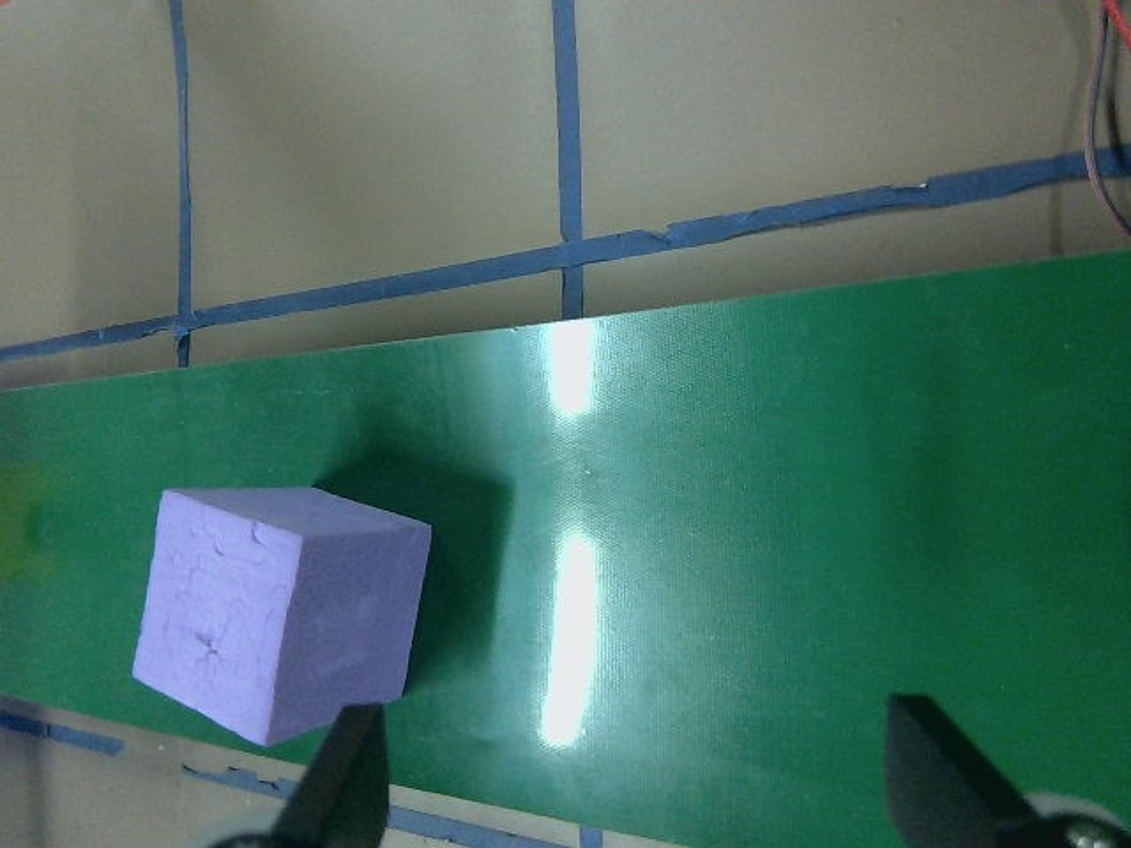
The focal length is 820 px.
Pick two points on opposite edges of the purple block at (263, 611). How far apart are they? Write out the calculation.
Real span ≈ 8.0 cm
Edges: (149, 591), (410, 638)
Span in the image = √((410 - 149)² + (638 - 591)²) = 265 px
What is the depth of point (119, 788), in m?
0.476
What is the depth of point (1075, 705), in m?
0.183
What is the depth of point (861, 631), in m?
0.207
